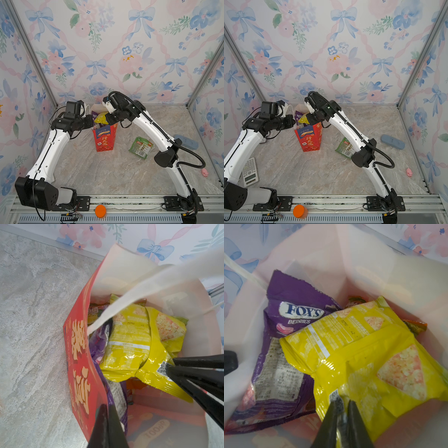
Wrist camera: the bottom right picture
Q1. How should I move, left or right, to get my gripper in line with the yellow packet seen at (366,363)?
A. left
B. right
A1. B

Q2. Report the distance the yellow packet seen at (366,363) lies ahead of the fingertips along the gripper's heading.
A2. 0.9 in

